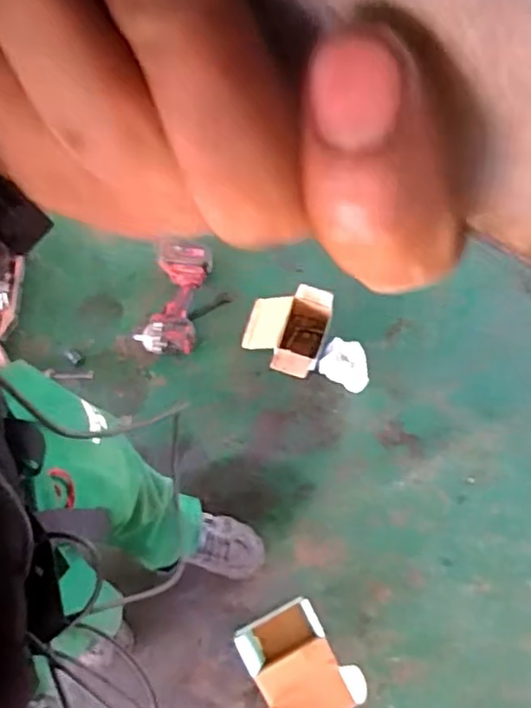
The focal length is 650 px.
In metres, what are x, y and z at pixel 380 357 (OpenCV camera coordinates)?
(0.263, 0.010, 1.490)

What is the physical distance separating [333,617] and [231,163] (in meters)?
1.352

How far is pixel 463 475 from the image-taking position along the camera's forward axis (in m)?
1.409

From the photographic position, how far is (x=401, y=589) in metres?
1.341

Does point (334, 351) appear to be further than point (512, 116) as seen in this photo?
Yes

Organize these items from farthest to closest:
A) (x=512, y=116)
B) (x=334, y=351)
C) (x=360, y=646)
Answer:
(x=334, y=351) > (x=360, y=646) > (x=512, y=116)

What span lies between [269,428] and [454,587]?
505 mm

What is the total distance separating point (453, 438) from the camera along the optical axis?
4.716 feet

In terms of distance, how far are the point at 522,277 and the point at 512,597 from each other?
0.696 m

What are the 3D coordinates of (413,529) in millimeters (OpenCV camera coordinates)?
(312, 372, 1372)

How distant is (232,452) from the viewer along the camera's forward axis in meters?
1.435

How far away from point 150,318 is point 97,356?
5.94 inches

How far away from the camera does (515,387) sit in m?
1.457

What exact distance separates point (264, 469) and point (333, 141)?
1.366m

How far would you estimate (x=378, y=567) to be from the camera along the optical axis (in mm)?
1354

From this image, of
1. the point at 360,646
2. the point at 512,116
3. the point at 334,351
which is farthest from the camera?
the point at 334,351

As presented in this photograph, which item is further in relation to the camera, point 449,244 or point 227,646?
point 227,646

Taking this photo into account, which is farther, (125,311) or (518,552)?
(125,311)

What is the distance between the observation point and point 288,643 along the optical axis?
1.270m

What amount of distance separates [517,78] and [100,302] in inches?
58.72

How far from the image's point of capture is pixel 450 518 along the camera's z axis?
1375 mm

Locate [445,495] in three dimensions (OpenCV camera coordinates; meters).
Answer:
(0.385, 0.305, 1.393)

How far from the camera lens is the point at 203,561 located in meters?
1.292
